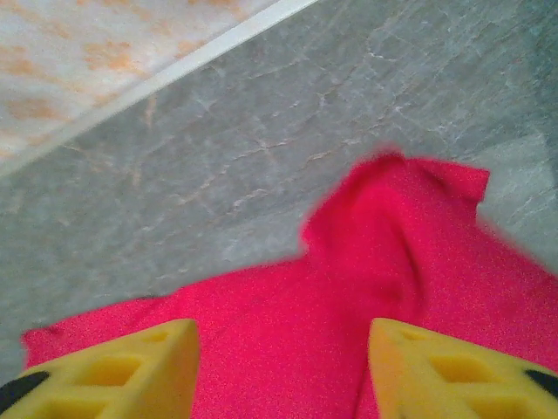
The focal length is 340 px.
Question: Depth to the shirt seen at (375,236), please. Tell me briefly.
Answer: Close to 9.7 inches.

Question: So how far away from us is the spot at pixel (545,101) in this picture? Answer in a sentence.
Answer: The depth is 9.2 inches.

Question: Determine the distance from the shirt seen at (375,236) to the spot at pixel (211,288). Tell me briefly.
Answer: 6.8 inches or so.

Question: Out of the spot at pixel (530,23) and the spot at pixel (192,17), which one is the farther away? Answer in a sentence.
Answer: That would be the spot at pixel (192,17).

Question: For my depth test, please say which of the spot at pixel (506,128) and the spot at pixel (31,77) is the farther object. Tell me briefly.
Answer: Looks like the spot at pixel (31,77).

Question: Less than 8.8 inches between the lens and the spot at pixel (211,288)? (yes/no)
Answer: No.

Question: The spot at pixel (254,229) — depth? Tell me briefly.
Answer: Depth: 12.7 inches.

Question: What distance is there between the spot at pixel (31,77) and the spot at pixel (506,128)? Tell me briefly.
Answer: ~17.9 inches

